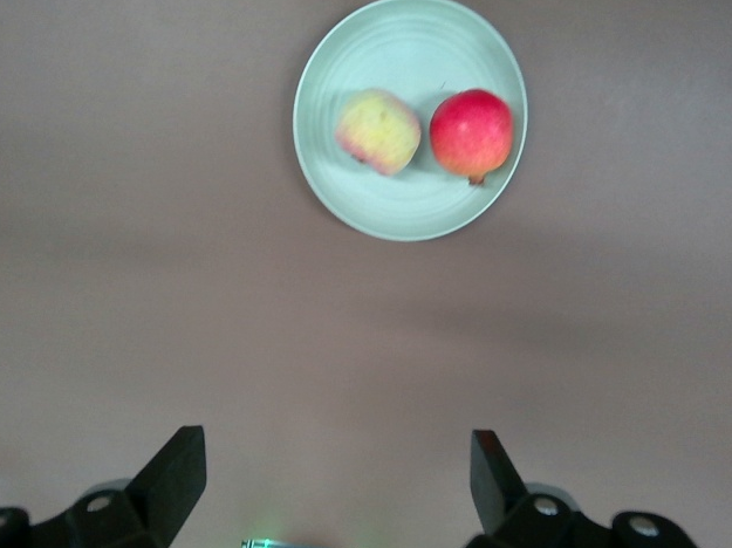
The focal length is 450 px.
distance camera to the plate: 42.9 centimetres
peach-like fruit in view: yes
